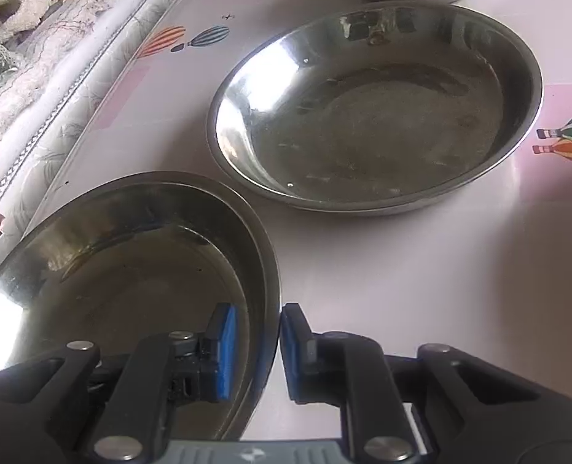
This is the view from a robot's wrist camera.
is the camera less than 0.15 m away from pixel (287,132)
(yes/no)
No.
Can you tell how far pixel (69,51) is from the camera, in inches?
Somewhere near 19 in.
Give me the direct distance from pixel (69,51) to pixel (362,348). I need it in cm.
That's roughly 55 cm.
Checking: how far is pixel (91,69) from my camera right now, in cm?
Maybe 56 cm.
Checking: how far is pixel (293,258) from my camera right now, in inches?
9 in or so.
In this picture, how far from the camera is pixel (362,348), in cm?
It's roughly 9 cm from the lens.
